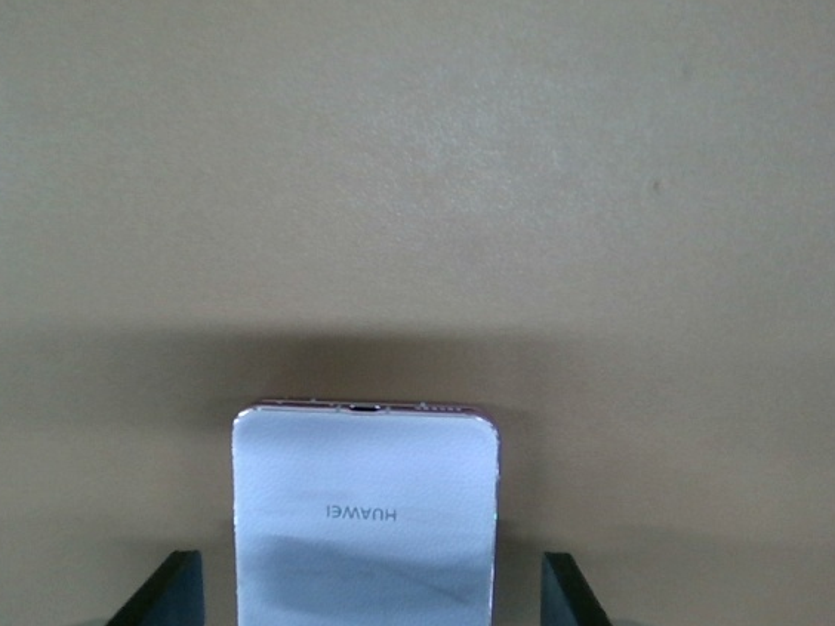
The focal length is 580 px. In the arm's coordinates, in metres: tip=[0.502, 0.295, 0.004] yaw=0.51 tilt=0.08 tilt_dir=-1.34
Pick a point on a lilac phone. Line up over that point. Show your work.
Lilac phone: at (366, 542)
Going straight down, the gripper lands at: (372, 565)
Gap right in the image ≈ 0.000 m
Gap up in the image ≈ 0.009 m
Image right, in the arm's axes = (cos(yaw), sin(yaw)) = (cos(0.51), sin(0.51)) = (0.873, 0.488)
Image up, in the arm's axes = (-sin(yaw), cos(yaw)) = (-0.488, 0.873)
Move = gap right * image right + gap up * image up = 0.000 * (0.873, 0.488) + 0.009 * (-0.488, 0.873) = (-0.004, 0.008) m
Goal = tip + move = (0.502, 0.295) + (-0.004, 0.008) = (0.498, 0.303) m
Distance to move = sqrt((-0.004)^2 + 0.008^2) = 0.009 m
Already lined up (within 0.02 m)? 0.009 < 0.02, so yes
